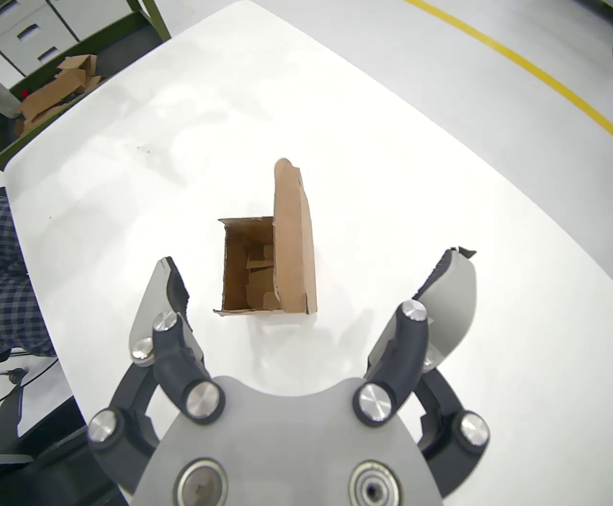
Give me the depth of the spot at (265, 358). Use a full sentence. The distance between the lens and the spot at (265, 358) is 25 cm.
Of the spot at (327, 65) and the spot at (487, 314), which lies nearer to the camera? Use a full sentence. Comparing how far the spot at (327, 65) and the spot at (487, 314) are from the camera, the nearer is the spot at (487, 314).
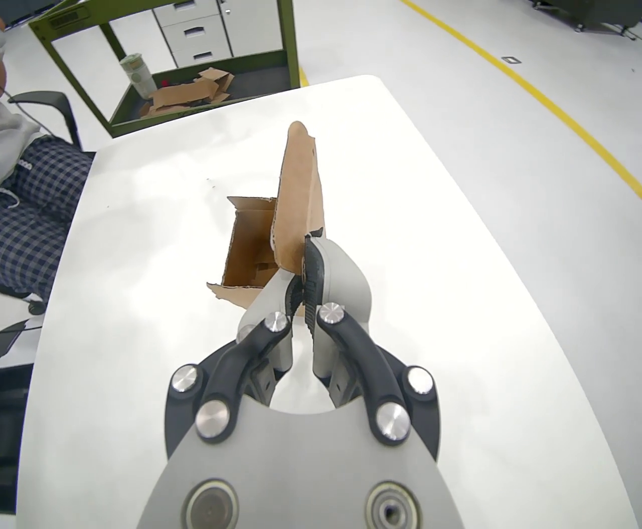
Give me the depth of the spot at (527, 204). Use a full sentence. The distance between the lens and the spot at (527, 204) is 98 cm.
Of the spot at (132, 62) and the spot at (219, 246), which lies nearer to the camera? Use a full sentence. Comparing how far the spot at (132, 62) and the spot at (219, 246) are from the camera, the nearer is the spot at (219, 246).
